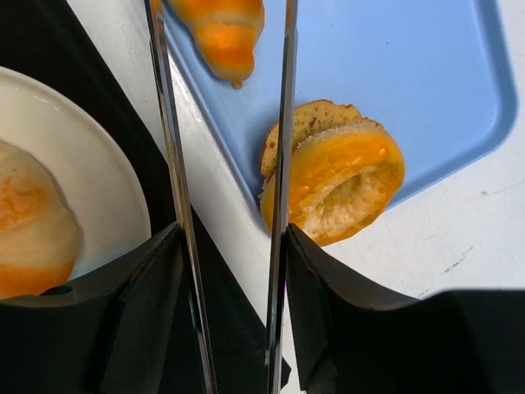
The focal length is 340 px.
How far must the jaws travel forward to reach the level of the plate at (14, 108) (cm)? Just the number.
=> 8.0
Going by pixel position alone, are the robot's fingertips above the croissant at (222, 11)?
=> no
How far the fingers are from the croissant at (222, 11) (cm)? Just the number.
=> 12.1
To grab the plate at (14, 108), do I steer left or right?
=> left
